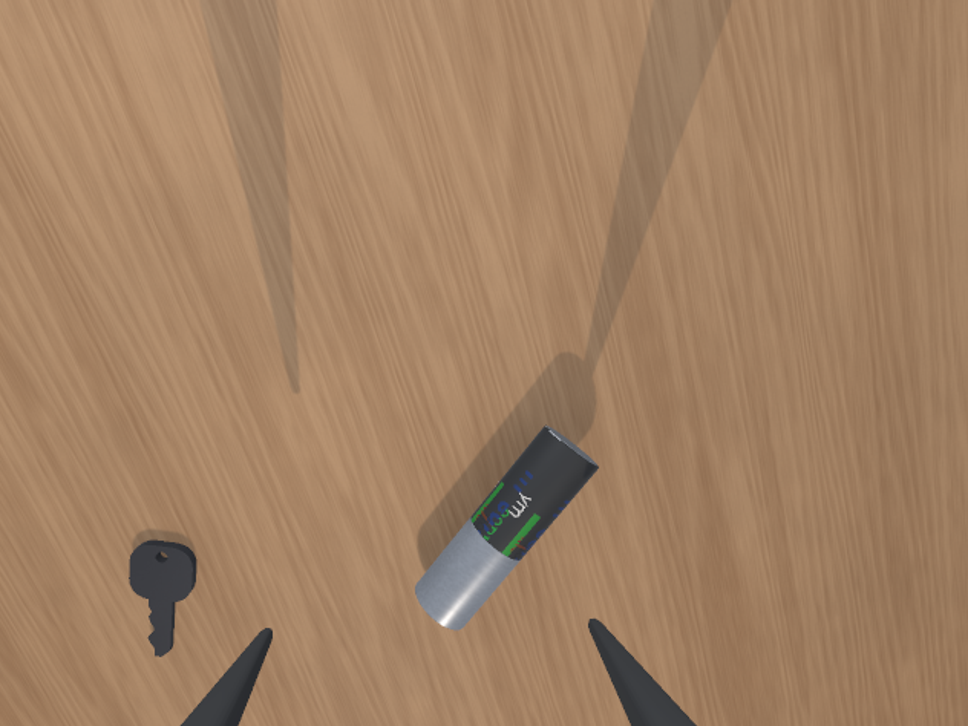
Along the gripper's forward direction, how far do the fingertips have left to the battery? Answer: Something like 25 millimeters.
Is the battery right of the gripper or left of it? Answer: I'm going with right.
left or right to line up w/ the key? Answer: I'd say left.
Which is nearer to the fingers' tips: point (944, 45) or point (458, 582)? Answer: closer: point (458, 582)
Gripper-frame vertical error to the battery? Answer: I'd say 16 millimeters up.
